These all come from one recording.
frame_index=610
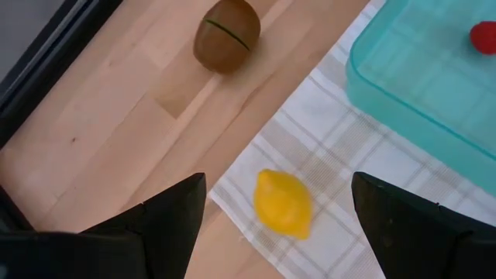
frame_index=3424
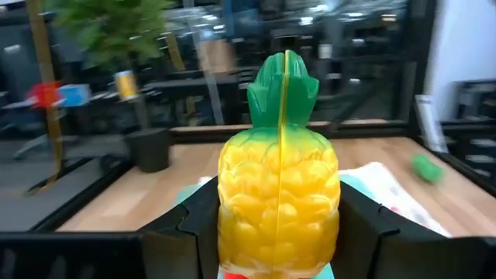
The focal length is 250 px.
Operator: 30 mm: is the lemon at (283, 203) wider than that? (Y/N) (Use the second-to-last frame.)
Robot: Y
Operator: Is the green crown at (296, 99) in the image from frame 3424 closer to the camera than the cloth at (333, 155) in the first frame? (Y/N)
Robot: Y
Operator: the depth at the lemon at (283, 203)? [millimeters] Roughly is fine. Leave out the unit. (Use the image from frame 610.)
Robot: 179
